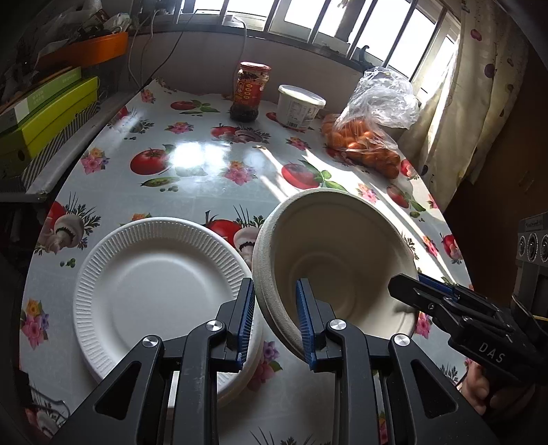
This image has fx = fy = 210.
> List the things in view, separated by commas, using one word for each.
plate, bowl, gripper, tablecloth, jar, tub, bag, curtain, window, hand
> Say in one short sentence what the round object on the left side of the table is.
It is a white plate.
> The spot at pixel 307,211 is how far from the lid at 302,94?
0.411 m
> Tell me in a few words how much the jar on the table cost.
Can't tell from the photo.
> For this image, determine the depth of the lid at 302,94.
0.440 m
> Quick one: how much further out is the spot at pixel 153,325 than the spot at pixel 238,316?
0.058 m
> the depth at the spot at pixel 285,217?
0.140 m
